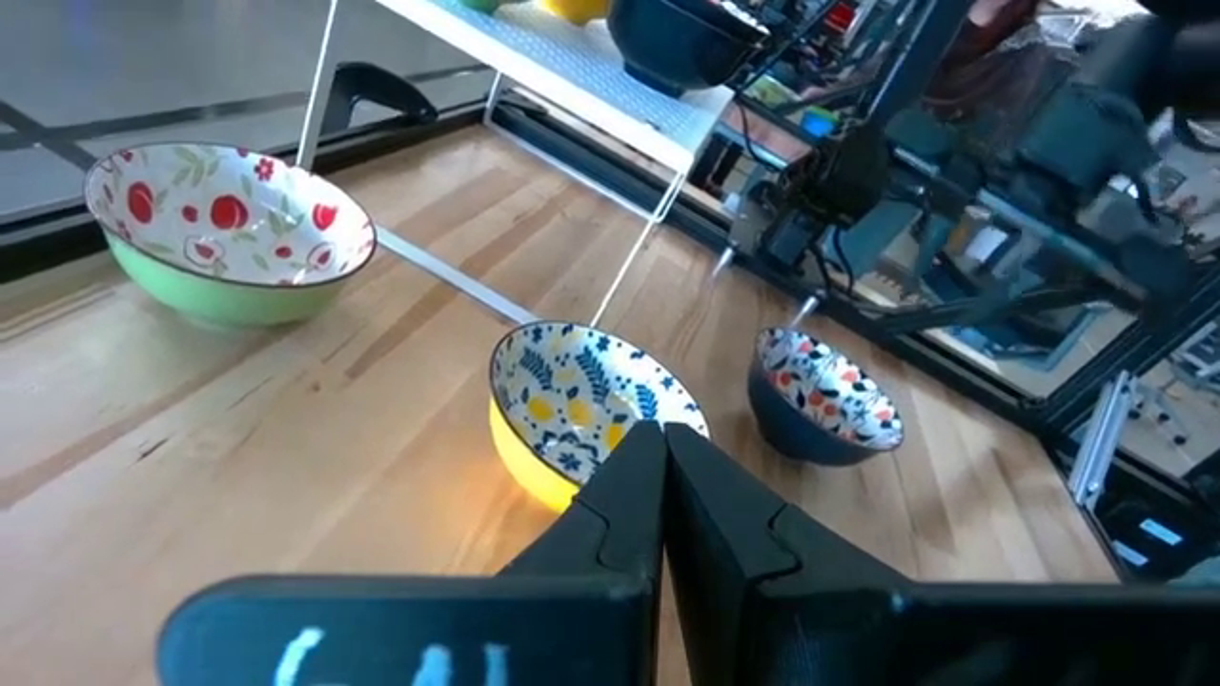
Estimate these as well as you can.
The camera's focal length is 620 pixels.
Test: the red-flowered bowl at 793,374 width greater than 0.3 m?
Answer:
No
